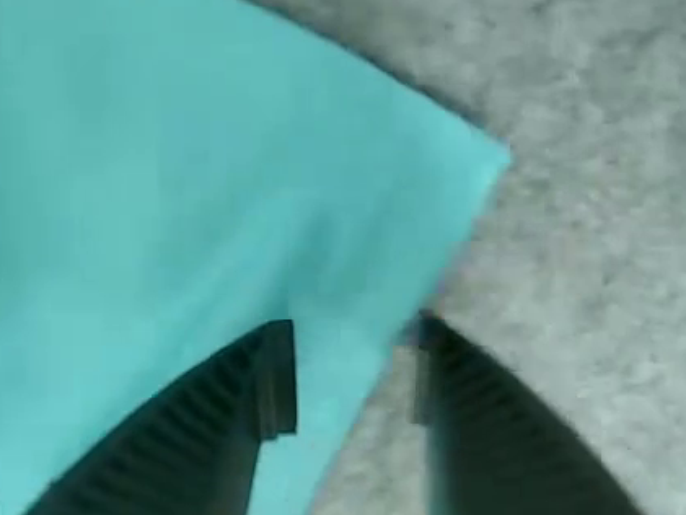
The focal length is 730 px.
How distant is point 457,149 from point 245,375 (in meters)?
0.049

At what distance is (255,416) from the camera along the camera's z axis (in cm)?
11.7

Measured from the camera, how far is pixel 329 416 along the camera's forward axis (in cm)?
13.9

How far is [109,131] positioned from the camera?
113 millimetres

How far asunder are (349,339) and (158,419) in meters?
0.038

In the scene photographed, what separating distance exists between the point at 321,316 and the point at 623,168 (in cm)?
5.5

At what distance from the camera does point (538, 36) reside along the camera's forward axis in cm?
10.6

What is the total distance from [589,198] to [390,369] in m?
0.046

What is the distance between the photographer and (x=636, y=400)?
0.448ft

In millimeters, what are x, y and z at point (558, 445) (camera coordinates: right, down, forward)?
(28, 25, 99)

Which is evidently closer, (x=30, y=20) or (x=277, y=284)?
(x=30, y=20)

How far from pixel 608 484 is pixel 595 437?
0.053 metres

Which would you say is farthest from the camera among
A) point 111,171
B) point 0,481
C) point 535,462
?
point 0,481

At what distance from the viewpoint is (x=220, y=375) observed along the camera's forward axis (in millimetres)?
115

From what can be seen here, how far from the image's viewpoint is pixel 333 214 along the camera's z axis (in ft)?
0.393

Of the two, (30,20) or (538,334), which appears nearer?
(30,20)

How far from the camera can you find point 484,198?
11.8 cm

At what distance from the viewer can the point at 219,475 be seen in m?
0.097

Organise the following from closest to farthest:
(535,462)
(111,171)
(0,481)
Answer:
1. (535,462)
2. (111,171)
3. (0,481)

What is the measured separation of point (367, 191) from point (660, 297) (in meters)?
0.054

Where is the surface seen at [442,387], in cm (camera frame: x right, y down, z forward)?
(1.5, 1.9, 11.1)

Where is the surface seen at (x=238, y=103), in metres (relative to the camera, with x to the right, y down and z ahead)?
(-0.016, -0.023, 0.111)
